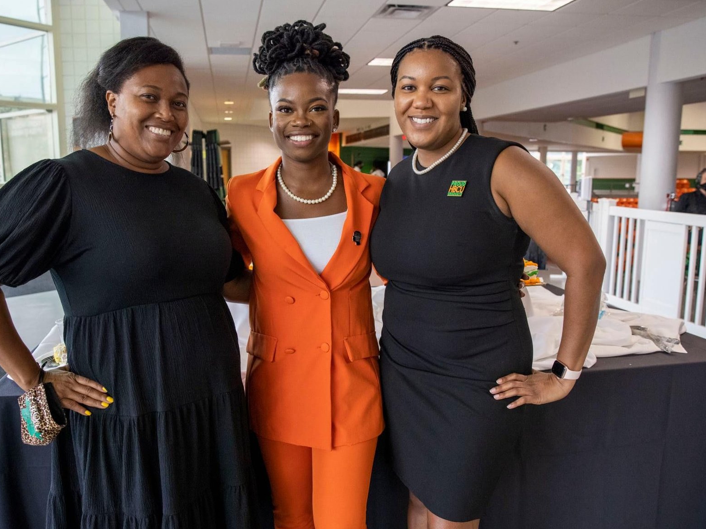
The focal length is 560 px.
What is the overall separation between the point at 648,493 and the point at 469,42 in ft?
24.5

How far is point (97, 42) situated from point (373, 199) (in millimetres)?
10149

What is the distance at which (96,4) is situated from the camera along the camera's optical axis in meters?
9.68

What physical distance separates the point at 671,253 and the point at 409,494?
5330 mm

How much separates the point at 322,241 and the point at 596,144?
68.1 ft

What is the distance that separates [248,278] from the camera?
1771 millimetres

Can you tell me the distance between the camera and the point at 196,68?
10.2 metres

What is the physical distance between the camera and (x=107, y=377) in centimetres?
128

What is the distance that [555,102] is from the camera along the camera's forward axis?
1054cm

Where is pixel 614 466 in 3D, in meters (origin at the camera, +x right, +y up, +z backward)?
(0.94, -0.73, -2.08)

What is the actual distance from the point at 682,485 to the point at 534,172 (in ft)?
4.91

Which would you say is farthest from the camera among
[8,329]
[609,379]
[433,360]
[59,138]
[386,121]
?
[386,121]

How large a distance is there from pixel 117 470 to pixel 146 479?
73 millimetres

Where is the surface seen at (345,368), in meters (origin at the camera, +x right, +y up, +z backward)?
(-0.02, -0.29, -1.53)

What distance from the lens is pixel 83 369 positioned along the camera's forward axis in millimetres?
1292

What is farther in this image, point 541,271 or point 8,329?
point 541,271

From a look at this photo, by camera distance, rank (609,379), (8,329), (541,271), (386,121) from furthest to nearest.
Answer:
(386,121) → (541,271) → (609,379) → (8,329)

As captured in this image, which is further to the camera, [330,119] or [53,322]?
[53,322]

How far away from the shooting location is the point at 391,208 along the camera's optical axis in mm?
1573

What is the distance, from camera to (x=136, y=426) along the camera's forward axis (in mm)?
1273

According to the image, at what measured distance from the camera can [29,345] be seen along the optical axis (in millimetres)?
4911

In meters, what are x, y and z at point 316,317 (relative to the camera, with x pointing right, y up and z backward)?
(-0.10, -0.14, -1.50)

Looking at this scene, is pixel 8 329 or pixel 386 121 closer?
pixel 8 329
